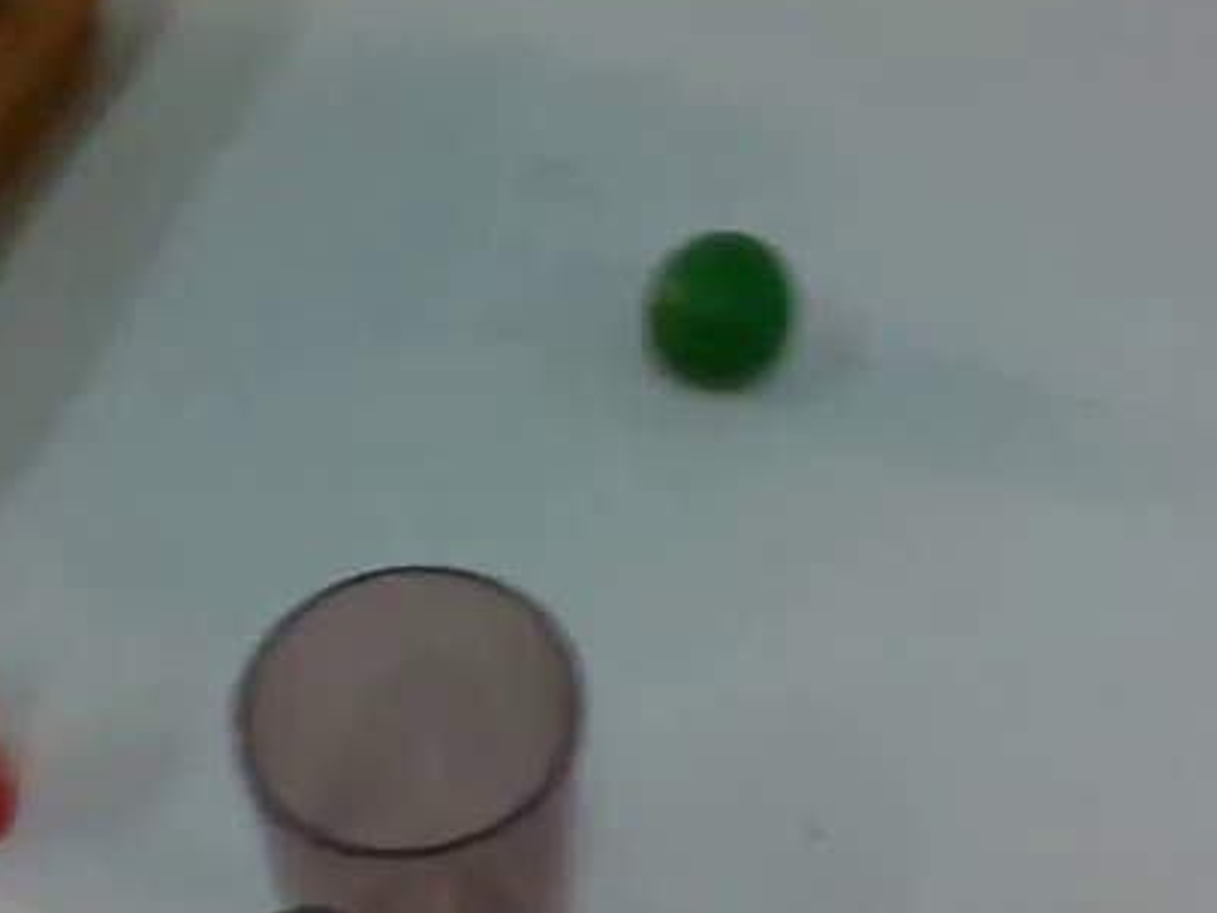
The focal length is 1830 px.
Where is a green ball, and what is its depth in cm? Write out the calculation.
Position in the image: (721, 293)
Edges: (721, 233), (721, 387)
Apparent size = 387 − 233 = 154 px
Physical size ≈ 4.4 cm
Depth = focal length × physical size ÷ apparent size = 1830 × 4.4 ÷ 154 = 52.3 cm
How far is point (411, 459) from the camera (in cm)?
53.6
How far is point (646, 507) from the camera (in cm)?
51.9
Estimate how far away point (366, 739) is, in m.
0.40
